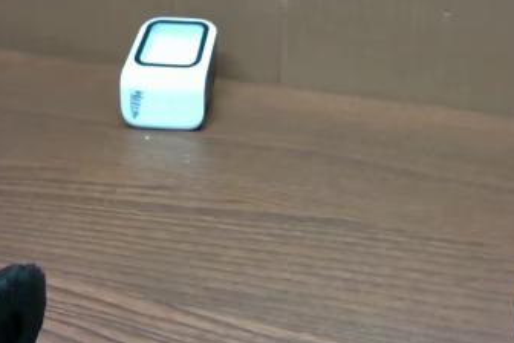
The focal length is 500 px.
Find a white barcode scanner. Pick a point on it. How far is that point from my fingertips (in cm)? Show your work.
Where the fingertips would meet: at (282, 293), depth ≈ 9.5 cm
White barcode scanner: at (170, 66), depth ≈ 52.8 cm
Ahead = object depth - fingertip depth = 52.8 - 9.5 = 43.3 cm
Right of the fingertips ≈ -11.9 cm
Down from the fingertips ≈ -8.2 cm
Distance = sqrt(ahead^2 + right^2 + down^2) = sqrt(43.3^2 + (-11.9)^2 + (-8.2)^2) = 45.6 cm
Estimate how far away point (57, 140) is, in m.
0.51
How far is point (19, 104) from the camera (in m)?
0.58
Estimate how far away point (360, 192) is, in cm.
44.6
